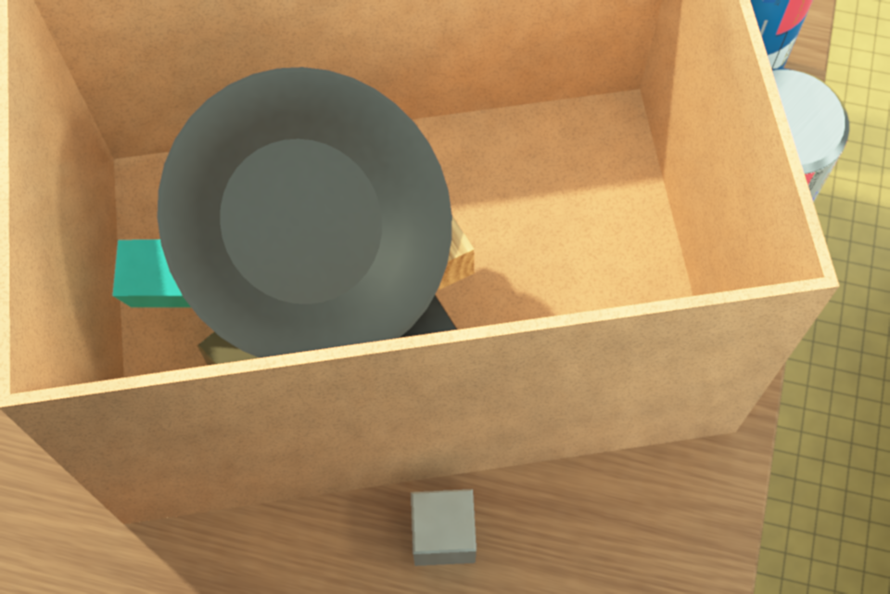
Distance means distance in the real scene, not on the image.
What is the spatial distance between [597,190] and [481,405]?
24.4cm

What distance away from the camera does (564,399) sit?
0.639 metres

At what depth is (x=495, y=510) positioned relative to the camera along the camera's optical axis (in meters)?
0.731

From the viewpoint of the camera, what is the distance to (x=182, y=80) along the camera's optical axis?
2.490 ft

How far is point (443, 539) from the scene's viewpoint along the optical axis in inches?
27.10

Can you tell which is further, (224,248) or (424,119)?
(424,119)

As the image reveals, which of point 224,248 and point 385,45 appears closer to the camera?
point 224,248

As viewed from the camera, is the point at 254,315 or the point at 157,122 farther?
the point at 157,122

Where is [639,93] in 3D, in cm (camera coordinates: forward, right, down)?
(84.8, 13.7, -14.3)

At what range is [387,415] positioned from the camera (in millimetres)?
619

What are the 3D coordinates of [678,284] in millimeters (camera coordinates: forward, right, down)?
(788, 153, -8)

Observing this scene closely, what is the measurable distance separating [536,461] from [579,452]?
27 mm

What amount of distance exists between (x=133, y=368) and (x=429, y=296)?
22.4 centimetres

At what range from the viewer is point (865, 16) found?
5.749 feet

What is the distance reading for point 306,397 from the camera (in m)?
0.577

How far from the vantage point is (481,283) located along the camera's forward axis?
31.09 inches

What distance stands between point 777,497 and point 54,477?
978mm
